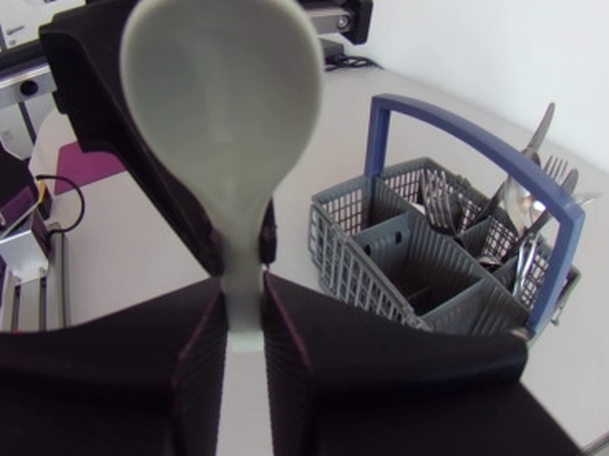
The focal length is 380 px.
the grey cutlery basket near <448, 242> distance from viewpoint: 30cm.
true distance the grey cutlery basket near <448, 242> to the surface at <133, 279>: 37cm.
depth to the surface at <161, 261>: 46cm.
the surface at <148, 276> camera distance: 44cm.
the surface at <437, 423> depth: 4cm.
